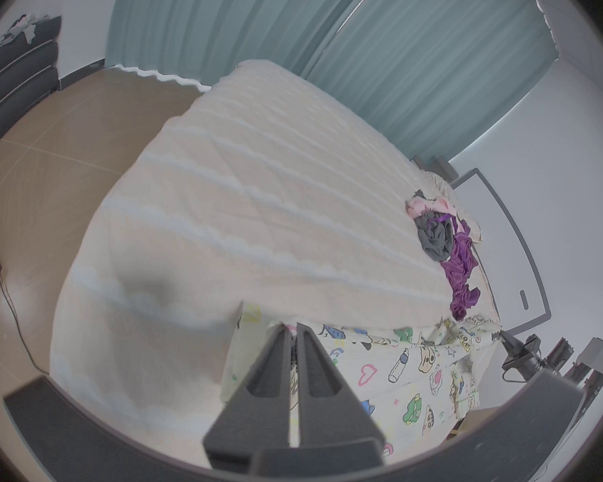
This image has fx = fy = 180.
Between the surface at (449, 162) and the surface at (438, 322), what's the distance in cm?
209.6
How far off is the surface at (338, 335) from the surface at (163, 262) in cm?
15.7
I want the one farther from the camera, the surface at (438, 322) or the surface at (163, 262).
surface at (438, 322)
